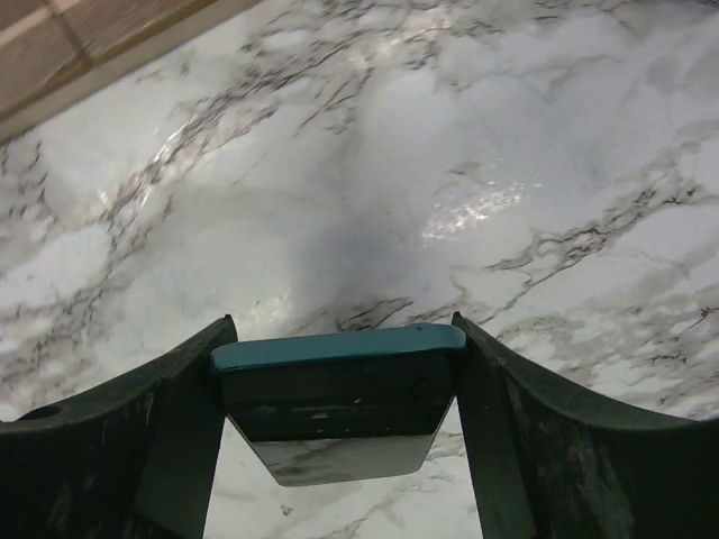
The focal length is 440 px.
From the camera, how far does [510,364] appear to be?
101 mm

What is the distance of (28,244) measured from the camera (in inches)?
7.98

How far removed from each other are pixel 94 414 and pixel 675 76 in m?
0.24

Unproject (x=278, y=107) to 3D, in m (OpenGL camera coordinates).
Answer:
(-0.036, 0.069, -0.186)

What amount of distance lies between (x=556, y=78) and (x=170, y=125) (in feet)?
0.54

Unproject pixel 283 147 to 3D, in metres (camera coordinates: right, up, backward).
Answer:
(-0.034, 0.054, -0.191)

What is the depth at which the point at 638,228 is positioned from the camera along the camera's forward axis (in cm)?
20.9

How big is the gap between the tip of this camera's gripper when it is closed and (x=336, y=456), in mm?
44

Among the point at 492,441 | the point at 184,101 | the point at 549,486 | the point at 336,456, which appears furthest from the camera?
the point at 184,101

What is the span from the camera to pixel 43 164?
0.19 m

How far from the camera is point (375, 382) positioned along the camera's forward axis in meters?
0.11

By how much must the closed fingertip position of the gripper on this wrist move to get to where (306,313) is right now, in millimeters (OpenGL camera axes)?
(-22, -1, -70)

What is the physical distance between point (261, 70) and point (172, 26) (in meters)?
0.04

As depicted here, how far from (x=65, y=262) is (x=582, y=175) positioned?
24.4 cm

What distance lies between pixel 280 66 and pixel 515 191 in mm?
116

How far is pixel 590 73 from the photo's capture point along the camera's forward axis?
184mm

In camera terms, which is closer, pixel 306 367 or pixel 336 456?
pixel 306 367

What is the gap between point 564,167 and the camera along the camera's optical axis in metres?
0.20

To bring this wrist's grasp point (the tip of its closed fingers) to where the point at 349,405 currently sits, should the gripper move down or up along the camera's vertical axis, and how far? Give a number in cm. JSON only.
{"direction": "down", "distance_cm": 1.7}

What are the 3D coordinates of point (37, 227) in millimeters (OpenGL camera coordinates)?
(-149, 20, -200)

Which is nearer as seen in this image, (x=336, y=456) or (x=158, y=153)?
(x=336, y=456)

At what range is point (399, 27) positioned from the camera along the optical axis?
17.6cm

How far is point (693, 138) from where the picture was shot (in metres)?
0.20

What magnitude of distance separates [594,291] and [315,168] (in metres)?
0.15

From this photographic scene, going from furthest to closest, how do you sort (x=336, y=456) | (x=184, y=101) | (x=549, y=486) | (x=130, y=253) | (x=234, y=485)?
1. (x=234, y=485)
2. (x=130, y=253)
3. (x=184, y=101)
4. (x=336, y=456)
5. (x=549, y=486)

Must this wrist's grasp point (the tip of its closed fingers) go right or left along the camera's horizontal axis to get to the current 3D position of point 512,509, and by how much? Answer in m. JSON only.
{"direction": "right", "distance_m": 0.037}

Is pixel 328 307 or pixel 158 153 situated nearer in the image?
pixel 158 153
